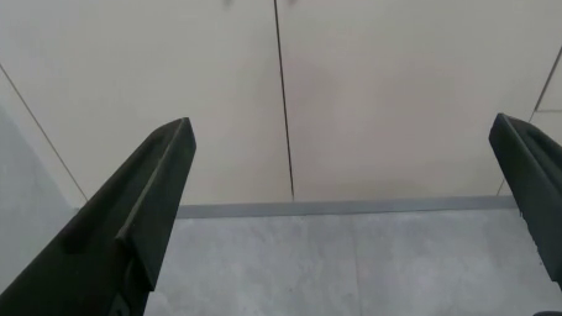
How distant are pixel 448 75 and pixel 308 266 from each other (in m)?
0.463

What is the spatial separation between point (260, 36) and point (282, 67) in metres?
0.058

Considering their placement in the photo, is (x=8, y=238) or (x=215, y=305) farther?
(x=215, y=305)

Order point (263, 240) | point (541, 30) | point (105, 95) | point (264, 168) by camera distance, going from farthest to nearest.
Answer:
point (263, 240) → point (264, 168) → point (105, 95) → point (541, 30)

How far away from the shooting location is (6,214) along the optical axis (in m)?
0.674

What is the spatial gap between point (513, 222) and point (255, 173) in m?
0.577

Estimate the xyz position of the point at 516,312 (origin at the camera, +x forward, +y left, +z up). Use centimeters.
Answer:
(71.6, -43.2, -28.5)

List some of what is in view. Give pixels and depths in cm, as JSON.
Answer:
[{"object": "cabinet doors", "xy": [290, 56], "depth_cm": 57.5}]

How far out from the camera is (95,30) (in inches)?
22.09

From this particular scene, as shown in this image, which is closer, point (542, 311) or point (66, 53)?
point (66, 53)

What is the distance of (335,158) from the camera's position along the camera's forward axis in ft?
2.356

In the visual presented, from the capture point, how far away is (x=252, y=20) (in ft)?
1.767

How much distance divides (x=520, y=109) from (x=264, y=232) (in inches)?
21.84

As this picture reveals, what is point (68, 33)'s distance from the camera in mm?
566

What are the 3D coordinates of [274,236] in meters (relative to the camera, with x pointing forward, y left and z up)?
(0.886, 0.013, -0.169)

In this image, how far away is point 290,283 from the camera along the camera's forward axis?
2.649 ft

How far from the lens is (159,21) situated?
54.7 cm

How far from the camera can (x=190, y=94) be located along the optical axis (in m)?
0.631
